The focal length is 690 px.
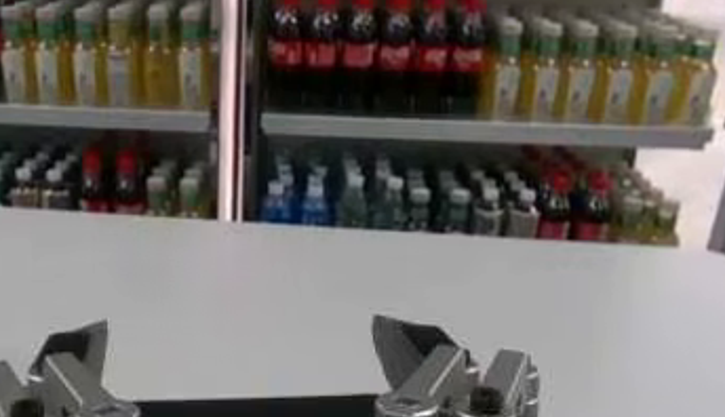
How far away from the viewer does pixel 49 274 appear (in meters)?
0.459

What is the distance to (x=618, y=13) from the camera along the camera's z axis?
1.542 metres

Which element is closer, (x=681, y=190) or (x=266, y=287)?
(x=266, y=287)

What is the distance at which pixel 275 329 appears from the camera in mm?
427

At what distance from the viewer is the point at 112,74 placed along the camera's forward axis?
1310 millimetres

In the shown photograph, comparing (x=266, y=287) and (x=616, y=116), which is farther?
(x=616, y=116)

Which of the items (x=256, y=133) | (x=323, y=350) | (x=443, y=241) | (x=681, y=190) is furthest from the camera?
(x=681, y=190)

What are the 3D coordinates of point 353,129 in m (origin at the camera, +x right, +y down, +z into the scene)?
(-0.024, -0.152, 1.355)

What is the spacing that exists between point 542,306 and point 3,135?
4.707 ft

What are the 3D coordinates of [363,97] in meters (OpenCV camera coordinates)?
(-0.004, -0.218, 1.385)

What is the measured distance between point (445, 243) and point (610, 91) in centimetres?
91.4

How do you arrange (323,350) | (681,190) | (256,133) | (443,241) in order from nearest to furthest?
(323,350) → (443,241) → (256,133) → (681,190)

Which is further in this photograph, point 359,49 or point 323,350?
point 359,49

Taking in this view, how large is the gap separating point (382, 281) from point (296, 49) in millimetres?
912

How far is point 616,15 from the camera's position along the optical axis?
150.1 cm

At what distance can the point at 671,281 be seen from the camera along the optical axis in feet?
1.853

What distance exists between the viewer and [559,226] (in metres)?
1.433

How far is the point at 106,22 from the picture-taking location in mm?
1323

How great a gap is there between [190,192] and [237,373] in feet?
3.438

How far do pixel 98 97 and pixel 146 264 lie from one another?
0.949m

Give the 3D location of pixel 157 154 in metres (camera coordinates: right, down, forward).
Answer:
(-0.469, -0.122, 1.523)

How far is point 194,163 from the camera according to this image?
1493 mm

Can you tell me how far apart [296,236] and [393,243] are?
80 mm
